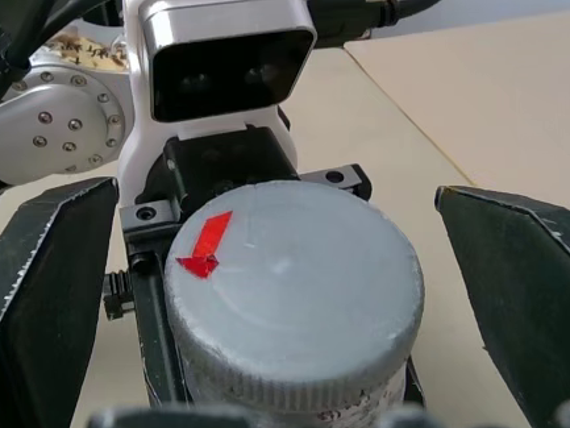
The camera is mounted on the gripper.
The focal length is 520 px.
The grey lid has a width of 4.2 centimetres.
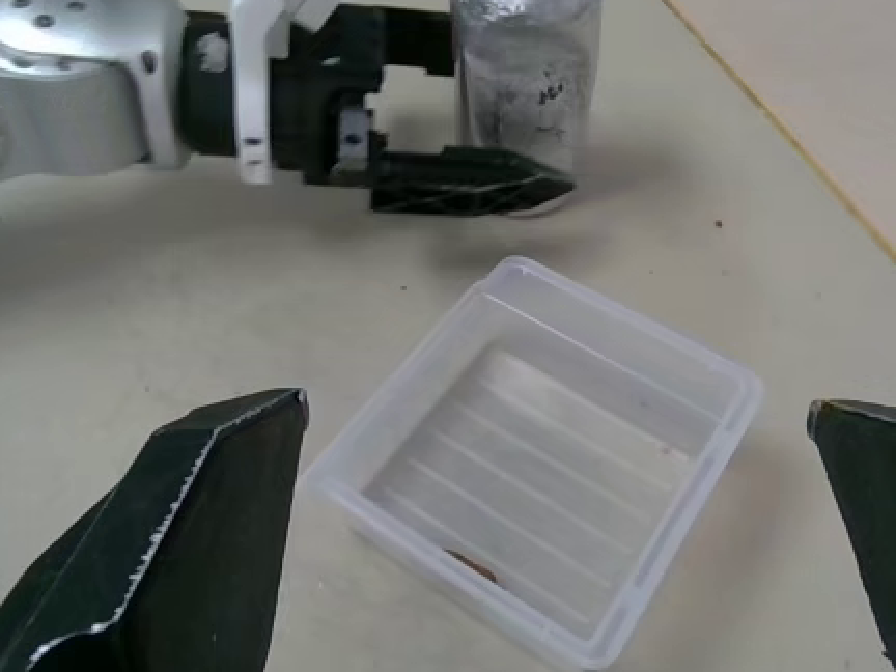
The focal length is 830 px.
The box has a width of 11.0 centimetres.
